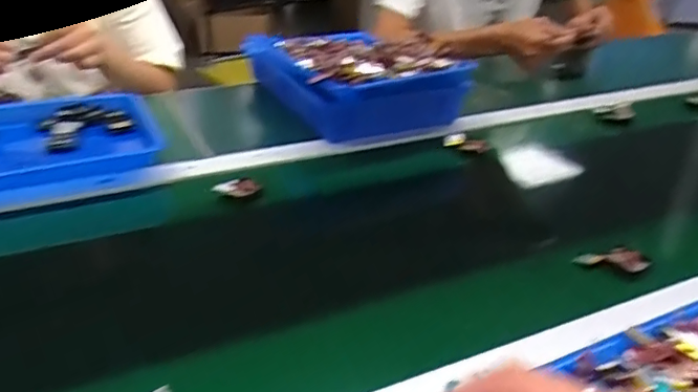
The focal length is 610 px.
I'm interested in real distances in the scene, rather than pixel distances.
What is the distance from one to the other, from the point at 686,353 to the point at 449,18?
0.963 m

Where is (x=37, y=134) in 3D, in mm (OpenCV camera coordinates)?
(-396, -78, 769)

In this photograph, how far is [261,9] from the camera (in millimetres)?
2763

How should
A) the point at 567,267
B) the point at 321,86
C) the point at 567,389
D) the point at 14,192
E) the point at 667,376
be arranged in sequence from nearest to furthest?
the point at 567,389 → the point at 667,376 → the point at 567,267 → the point at 14,192 → the point at 321,86

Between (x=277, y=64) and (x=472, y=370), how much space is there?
0.575 meters

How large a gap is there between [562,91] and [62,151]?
97.2cm

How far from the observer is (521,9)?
56.44 inches

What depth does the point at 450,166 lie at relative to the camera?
842 millimetres

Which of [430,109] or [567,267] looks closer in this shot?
[567,267]

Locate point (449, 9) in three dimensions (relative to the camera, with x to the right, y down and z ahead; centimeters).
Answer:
(20.8, -38.6, 125.8)

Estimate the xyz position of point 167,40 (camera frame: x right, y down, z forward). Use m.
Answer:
(-0.322, -0.275, 1.072)

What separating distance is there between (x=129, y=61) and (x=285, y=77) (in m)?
0.281

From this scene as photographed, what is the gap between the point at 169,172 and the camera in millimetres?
730

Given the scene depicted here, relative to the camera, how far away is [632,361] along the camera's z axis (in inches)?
17.62

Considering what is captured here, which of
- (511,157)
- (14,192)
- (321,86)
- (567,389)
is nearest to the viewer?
(567,389)

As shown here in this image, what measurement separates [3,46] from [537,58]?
879mm

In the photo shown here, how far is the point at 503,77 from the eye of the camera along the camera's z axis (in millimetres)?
1362

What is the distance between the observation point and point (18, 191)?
2.263 ft

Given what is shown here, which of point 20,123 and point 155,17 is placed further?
point 155,17

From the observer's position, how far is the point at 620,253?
23.73 inches

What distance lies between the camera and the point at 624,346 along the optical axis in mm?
453

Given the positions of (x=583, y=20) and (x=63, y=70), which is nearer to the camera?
(x=63, y=70)

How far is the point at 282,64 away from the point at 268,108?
0.195 metres
